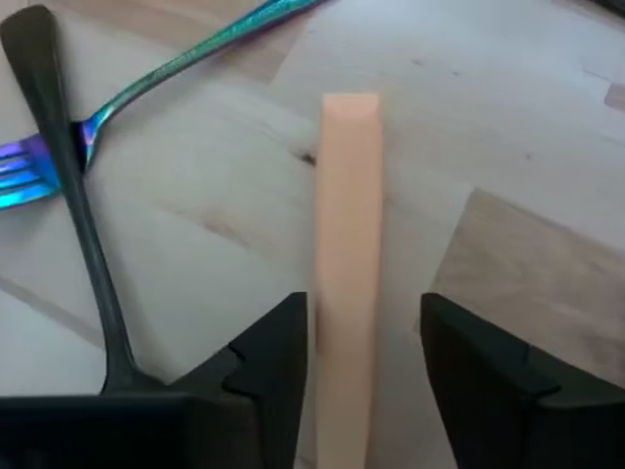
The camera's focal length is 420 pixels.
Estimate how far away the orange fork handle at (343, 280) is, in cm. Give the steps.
Physical size ≈ 1.8 cm
Edges: (315, 280), (379, 281)
Size in the image = √((379 − 315)² + (281 − 280)²) = 64 px
Depth = focal length × physical size / size in the image = 420 × 1.8 / 64 = 11.8 cm
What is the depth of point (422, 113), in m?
0.13
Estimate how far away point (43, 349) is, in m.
0.12
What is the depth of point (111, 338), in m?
0.12
